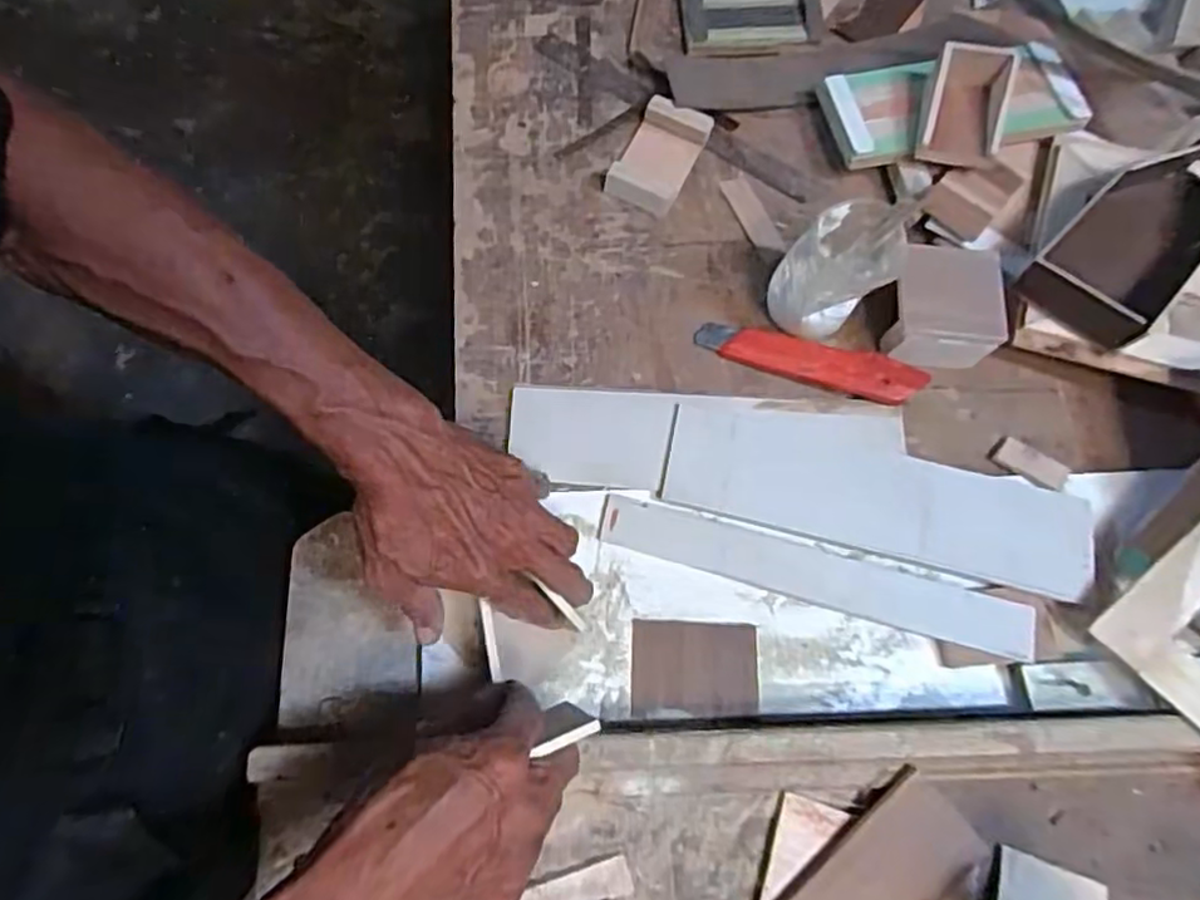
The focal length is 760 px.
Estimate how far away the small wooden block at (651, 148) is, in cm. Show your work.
Edge pixels: (684, 107), (632, 205)
True size parallel to the image plane ≈ 8.4 cm
Size in pixels = √((684 - 632)² + (205 - 107)²) = 111 px
Distance = focal length · true size / size in pixels = 760 · 8.4 / 111 = 57.5 cm
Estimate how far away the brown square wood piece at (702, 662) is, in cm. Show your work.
Edge pixels: (631, 668), (758, 668)
True size parallel to the image plane ≈ 7.7 cm
Size in pixels = 758 - 631 = 127 px
Distance = focal length · true size / size in pixels = 760 · 7.7 / 127 = 46.1 cm
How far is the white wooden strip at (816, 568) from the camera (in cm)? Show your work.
Edge pixels: (605, 514), (1035, 637)
True size parallel to the image plane ≈ 27.9 cm
Size in pixels = √((1035 - 605)² + (637 - 514)²) = 447 px
Distance = focal length · true size / size in pixels = 760 · 27.9 / 447 = 47.4 cm
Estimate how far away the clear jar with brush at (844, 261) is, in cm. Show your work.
Edge pixels: (773, 324), (899, 211)
True size parallel to the image plane ≈ 11.2 cm
Size in pixels = √((899 - 773)² + (324 - 211)²) = 169 px
Distance = focal length · true size / size in pixels = 760 · 11.2 / 169 = 50.4 cm
